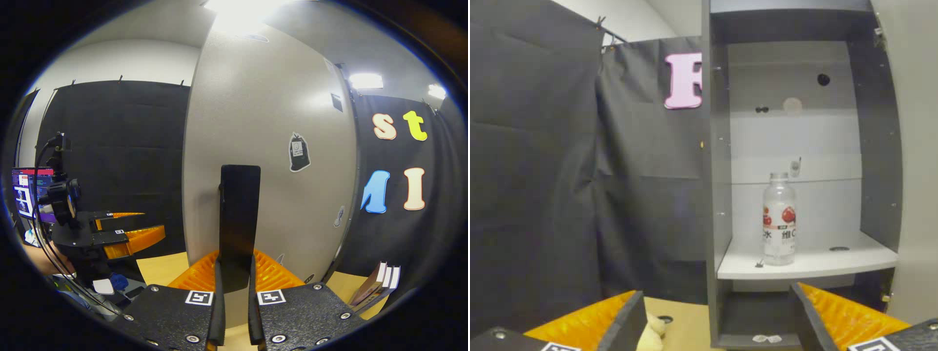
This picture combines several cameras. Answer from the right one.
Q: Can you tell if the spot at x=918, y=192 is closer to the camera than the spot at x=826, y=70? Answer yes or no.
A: Yes.
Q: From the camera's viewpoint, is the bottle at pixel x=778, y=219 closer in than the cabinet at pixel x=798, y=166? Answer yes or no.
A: Yes.
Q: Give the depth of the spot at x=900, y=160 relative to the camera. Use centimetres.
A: Approx. 45.8 cm.
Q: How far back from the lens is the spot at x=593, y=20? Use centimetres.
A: Approx. 122.6 cm.
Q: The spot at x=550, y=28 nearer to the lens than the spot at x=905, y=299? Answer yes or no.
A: No.
